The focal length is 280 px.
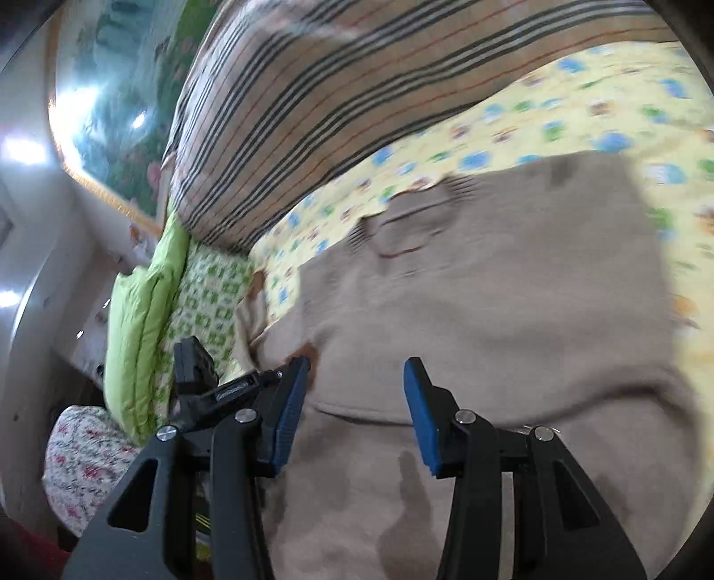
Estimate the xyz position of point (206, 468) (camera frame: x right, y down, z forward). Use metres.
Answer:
(-0.044, 0.051, 0.062)

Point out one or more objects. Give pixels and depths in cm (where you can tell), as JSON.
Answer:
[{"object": "floral cloth", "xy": [85, 459]}, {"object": "green pillow", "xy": [143, 330], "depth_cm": 54.4}]

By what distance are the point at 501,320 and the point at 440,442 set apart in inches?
5.39

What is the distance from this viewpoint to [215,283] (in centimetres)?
63.9

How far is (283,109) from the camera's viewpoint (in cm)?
34.4

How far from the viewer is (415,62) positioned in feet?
0.83

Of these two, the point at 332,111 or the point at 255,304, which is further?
the point at 255,304

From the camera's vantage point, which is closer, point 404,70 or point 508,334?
point 508,334

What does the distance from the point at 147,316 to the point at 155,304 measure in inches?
1.42

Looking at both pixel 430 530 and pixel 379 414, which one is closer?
pixel 430 530

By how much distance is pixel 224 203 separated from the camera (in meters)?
0.56

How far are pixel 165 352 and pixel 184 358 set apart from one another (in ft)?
1.60

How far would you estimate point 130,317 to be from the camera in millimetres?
544

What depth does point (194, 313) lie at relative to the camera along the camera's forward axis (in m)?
0.62

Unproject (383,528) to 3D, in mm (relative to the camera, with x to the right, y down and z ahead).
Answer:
(21, 170, 150)

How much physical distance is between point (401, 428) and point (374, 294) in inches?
5.72

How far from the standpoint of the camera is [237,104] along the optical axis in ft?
1.11

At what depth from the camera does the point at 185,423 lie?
0.21m
